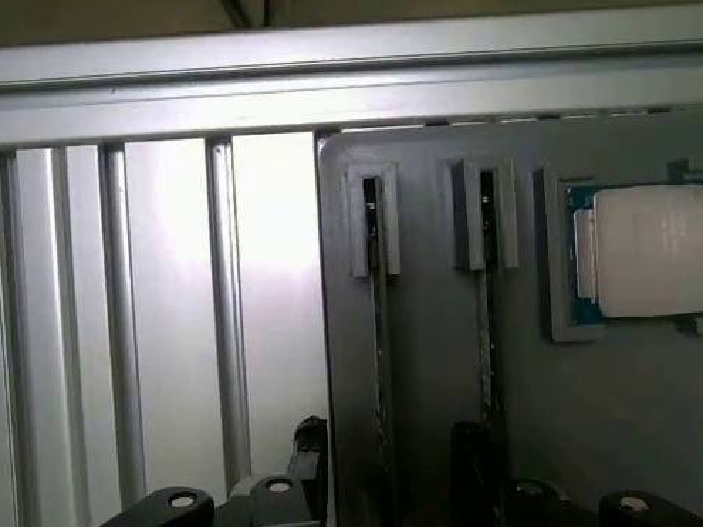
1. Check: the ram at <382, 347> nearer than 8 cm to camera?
Nope.
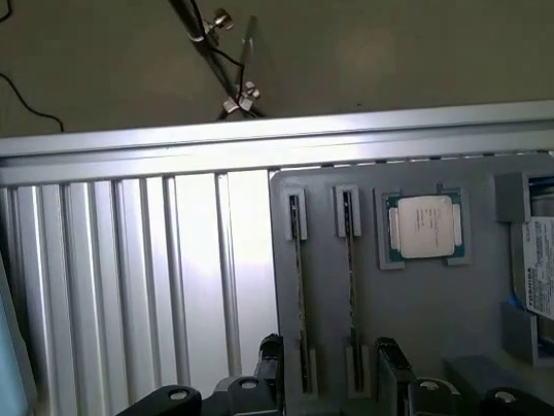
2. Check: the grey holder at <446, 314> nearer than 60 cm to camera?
Yep.
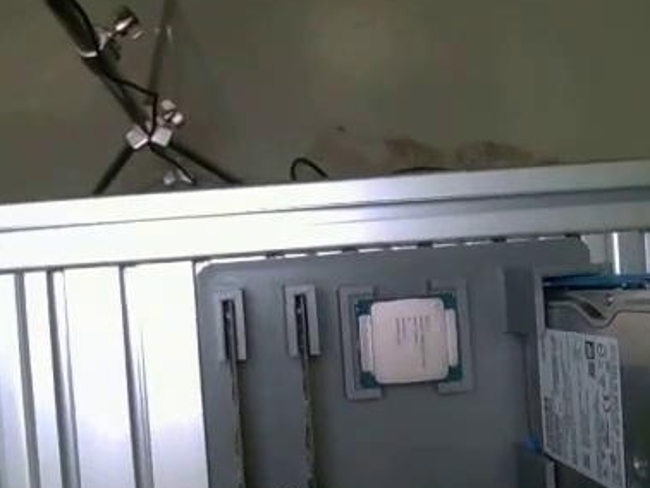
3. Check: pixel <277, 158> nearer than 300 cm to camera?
Yep.
